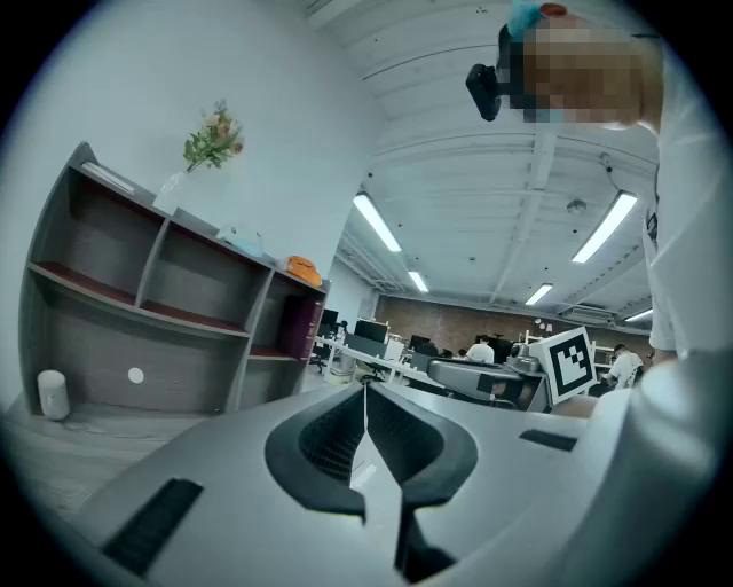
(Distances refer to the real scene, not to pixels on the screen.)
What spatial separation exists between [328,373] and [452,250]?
10.873ft

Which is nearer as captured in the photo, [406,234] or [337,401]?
[337,401]

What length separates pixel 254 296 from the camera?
50.0 centimetres

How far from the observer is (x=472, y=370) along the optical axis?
0.159 meters

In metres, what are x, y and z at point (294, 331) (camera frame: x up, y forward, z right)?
(-0.143, 0.617, -0.275)

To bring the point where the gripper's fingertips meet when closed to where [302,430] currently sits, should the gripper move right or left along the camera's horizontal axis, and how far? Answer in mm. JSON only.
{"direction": "left", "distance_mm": 33}

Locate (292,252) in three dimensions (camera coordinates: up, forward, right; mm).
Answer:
(175, 688, -317)

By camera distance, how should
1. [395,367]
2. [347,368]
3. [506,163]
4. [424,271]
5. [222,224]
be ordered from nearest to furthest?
[222,224]
[506,163]
[395,367]
[347,368]
[424,271]

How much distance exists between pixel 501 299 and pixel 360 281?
4.301m

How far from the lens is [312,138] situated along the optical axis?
644 millimetres

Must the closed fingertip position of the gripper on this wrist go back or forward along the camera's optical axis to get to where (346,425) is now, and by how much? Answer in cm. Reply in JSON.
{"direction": "back", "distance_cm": 2.7}

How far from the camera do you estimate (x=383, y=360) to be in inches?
101.89

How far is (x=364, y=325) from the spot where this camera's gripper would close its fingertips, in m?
2.993

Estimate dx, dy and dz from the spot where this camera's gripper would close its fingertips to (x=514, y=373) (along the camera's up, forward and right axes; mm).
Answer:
(-34, 37, 155)

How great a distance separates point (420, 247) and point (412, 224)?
712mm

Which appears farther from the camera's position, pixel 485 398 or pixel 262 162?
pixel 262 162

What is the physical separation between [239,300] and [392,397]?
24.99 inches

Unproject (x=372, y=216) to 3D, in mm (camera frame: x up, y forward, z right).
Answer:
(970, 2041, 63)

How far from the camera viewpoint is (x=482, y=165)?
1332mm

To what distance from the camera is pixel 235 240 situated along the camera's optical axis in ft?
1.309

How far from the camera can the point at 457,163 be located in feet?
4.687

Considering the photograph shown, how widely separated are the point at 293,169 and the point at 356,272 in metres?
4.397

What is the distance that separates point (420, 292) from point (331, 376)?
12.139 ft

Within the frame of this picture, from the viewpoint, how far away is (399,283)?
5181 mm

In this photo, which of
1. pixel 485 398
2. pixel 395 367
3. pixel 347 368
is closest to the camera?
pixel 485 398

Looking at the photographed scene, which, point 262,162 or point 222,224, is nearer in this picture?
point 222,224

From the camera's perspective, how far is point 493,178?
55.68 inches
